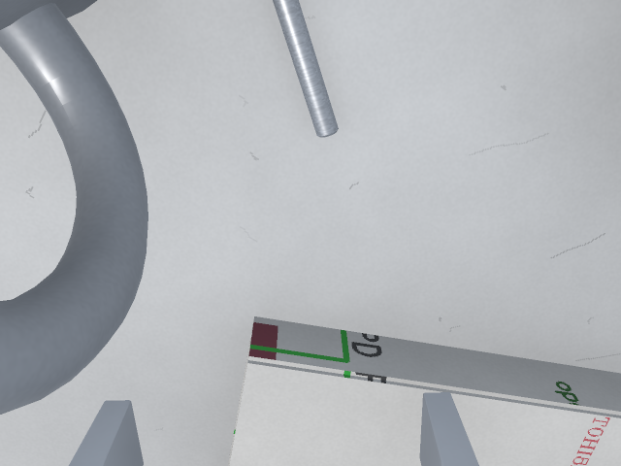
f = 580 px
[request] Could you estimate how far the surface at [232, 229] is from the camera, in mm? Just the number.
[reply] 125
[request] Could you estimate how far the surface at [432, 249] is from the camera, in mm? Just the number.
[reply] 127
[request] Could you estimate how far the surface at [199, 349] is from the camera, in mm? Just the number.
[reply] 137
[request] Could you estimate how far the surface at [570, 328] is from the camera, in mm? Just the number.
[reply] 136
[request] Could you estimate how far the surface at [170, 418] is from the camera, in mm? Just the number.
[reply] 146
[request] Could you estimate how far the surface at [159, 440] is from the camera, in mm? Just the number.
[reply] 149
